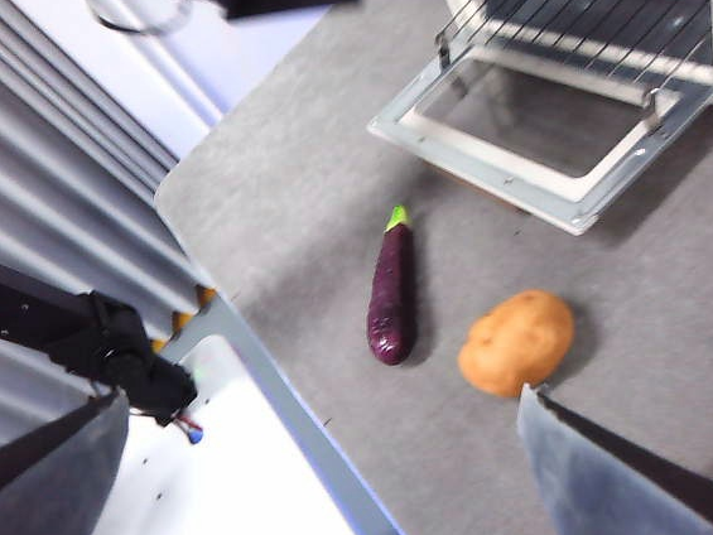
What lateral correction lines the TCP up with the dark purple eggplant located at [390, 318]? No need to be exact. Tell me briefly.
Should be 5 centimetres to the right.
depth from camera for the dark purple eggplant located at [390, 318]
No need to be exact. Tell me briefly.
Maybe 50 centimetres.
